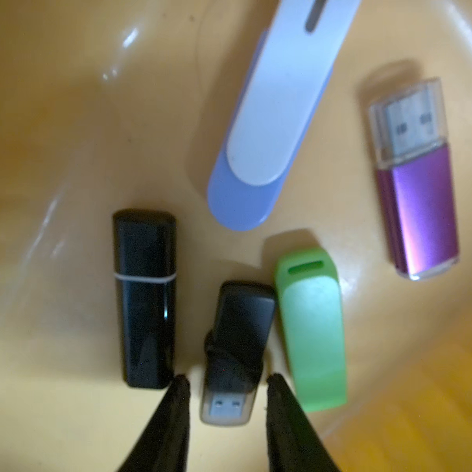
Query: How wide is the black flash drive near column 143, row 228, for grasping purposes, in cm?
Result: Best guess: 1.7 centimeters.
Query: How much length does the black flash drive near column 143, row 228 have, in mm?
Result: 56 millimeters or so.
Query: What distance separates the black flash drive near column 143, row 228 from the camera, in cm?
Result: It's 7.3 centimeters away.
